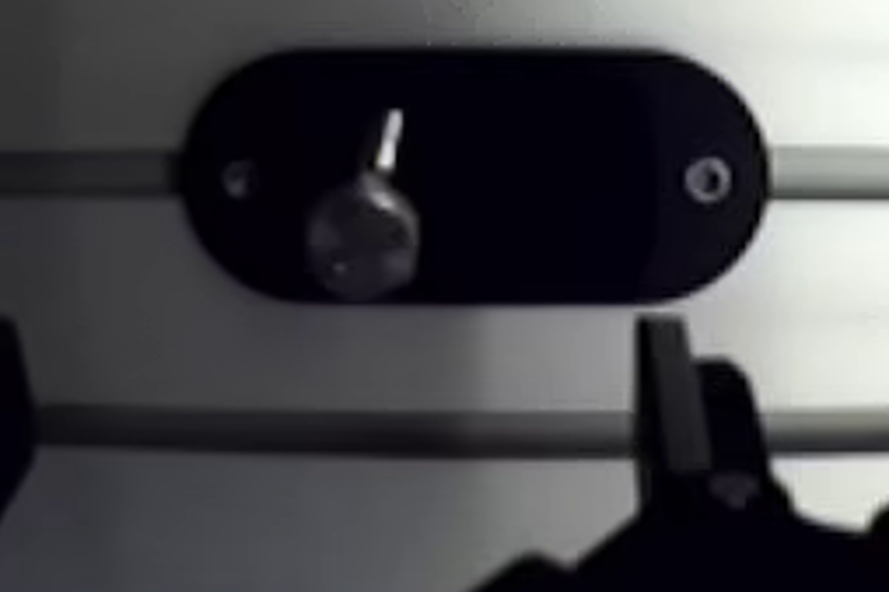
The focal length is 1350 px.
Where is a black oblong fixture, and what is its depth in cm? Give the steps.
Location: (558, 145)
Opposite edges: (173, 176), (768, 176)
Size in pixels = 768 - 173 = 595 px
Actual size ≈ 10.5 cm
Distance = focal length * actual size / size in pixels = 1350 * 10.5 / 595 = 23.8 cm
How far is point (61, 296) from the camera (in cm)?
24.6
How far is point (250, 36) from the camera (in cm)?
23.9
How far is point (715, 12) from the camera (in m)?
0.24
